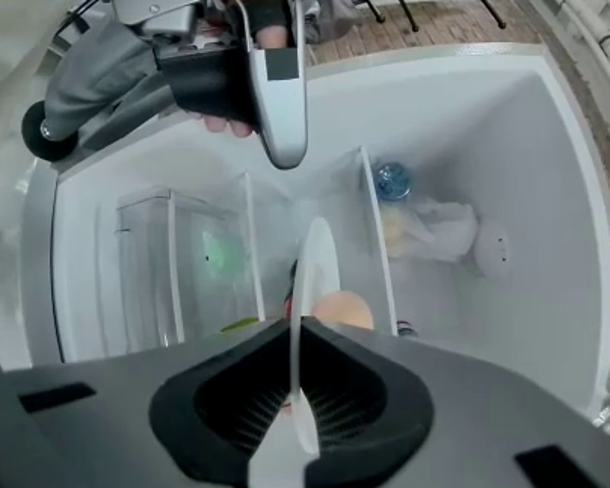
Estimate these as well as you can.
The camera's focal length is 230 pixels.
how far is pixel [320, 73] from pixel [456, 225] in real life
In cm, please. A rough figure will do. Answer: approximately 34 centimetres
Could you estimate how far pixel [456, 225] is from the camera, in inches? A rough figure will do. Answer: approximately 14 inches
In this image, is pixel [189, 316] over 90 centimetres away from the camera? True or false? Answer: false
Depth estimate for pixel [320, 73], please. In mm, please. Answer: approximately 200 millimetres
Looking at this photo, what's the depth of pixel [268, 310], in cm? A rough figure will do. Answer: approximately 64 centimetres
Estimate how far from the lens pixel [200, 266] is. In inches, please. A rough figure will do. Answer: approximately 20 inches
